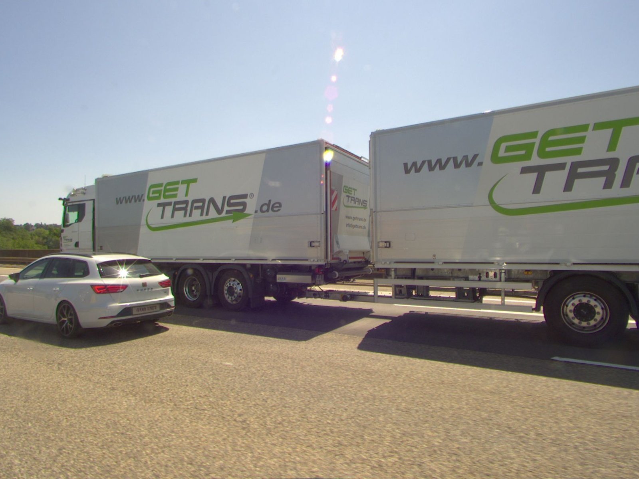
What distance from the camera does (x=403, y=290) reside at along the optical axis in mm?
7856

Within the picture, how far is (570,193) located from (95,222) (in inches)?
493

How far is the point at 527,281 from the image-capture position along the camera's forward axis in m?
6.65

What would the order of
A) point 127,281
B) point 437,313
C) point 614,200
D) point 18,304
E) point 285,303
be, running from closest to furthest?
1. point 614,200
2. point 127,281
3. point 18,304
4. point 437,313
5. point 285,303

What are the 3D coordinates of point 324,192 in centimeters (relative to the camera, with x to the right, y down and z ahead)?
(9, -94, 819)

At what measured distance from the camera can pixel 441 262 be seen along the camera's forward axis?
686 cm

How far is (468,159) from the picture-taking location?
669cm

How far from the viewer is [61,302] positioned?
21.8 ft

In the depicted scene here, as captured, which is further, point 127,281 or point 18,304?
point 18,304

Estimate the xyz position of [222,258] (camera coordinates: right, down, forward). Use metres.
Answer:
(-2.33, 0.44, 9.28)

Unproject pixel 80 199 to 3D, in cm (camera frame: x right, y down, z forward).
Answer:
(-790, -127, 1276)

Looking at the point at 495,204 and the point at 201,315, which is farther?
the point at 201,315

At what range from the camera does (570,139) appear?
19.6 feet

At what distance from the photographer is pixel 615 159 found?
5705mm

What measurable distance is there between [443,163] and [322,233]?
268cm

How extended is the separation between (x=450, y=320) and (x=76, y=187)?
479 inches

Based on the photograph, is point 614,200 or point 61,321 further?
point 61,321

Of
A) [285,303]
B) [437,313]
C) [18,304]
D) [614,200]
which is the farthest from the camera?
[285,303]

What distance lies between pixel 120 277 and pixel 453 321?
20.9ft

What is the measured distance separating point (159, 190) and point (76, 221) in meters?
4.18

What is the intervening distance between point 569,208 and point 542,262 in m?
0.87

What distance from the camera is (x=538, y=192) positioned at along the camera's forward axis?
242 inches

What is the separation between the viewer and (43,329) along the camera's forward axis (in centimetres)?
733
